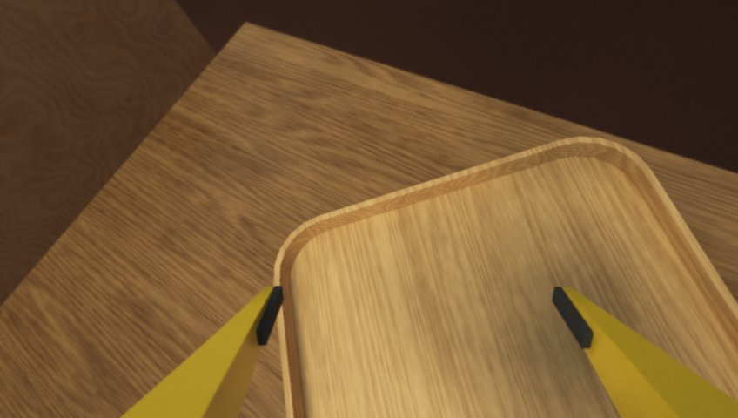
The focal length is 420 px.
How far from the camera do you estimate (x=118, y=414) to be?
28.0 centimetres

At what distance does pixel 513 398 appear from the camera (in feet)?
0.733

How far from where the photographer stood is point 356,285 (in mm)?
273

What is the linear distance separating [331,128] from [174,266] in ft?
0.531

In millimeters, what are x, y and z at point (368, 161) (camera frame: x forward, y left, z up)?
(317, 0, 36)

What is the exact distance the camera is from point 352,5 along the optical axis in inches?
56.32

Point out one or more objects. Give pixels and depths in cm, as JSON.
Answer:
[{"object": "tray", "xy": [482, 286], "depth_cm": 25.2}]

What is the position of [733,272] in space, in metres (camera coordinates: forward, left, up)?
(0.225, -0.195, -0.034)

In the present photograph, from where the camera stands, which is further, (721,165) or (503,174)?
(721,165)

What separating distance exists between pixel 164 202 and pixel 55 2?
0.254 m

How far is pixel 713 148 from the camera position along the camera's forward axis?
3.009 feet

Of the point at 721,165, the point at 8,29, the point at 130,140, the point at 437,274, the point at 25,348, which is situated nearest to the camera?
the point at 437,274

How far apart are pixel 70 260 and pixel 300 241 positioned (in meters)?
0.212

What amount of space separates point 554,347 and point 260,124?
27.8cm

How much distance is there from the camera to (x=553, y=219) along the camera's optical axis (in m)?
0.259

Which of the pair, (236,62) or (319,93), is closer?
(319,93)

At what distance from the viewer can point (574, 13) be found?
1172 millimetres

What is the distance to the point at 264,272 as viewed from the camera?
0.299m
